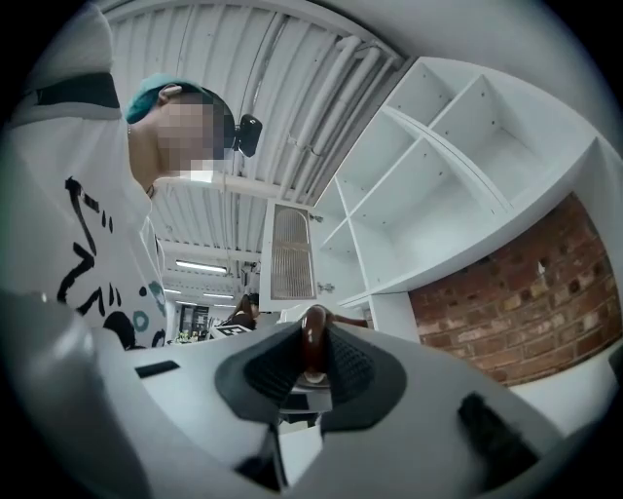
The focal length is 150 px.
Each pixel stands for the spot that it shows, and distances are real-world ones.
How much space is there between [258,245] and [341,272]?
108.13 inches

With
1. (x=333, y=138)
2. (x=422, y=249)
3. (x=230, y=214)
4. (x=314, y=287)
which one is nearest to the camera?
(x=422, y=249)

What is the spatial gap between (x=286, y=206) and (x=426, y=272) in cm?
80.9

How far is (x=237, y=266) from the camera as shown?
3.680 m

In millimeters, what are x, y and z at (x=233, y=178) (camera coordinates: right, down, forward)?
(-1006, -854, 1607)

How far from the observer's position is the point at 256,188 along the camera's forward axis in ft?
5.673

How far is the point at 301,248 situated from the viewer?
0.785 meters

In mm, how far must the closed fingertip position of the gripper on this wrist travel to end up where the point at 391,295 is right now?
488

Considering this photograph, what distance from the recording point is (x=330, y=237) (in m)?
0.727

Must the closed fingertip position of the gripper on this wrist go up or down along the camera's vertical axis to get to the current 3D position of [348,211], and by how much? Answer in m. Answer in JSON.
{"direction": "up", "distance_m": 0.211}

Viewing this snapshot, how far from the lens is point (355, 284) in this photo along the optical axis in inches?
31.37

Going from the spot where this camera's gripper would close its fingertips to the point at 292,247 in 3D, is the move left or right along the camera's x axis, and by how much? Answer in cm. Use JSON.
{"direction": "left", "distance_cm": 10.4}

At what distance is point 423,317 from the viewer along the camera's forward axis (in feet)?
1.647

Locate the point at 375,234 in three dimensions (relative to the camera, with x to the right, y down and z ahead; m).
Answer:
(0.273, -0.056, 0.620)

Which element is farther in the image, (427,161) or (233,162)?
(233,162)

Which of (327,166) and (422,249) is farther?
(327,166)

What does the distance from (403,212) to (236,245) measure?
3283 millimetres

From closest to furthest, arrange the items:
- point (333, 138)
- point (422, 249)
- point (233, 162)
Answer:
1. point (422, 249)
2. point (333, 138)
3. point (233, 162)

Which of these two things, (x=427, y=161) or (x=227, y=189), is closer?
(x=427, y=161)

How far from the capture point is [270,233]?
0.752 m

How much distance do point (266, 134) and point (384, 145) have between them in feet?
4.498

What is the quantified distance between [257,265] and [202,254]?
132.3cm

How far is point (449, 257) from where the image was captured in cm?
24.5

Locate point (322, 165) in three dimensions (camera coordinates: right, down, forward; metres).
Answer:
(0.093, -0.831, 1.376)

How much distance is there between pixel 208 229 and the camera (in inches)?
99.49

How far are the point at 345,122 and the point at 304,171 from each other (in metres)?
0.599

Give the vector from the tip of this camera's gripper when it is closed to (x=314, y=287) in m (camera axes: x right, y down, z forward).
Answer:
(0.014, 0.140, 0.586)
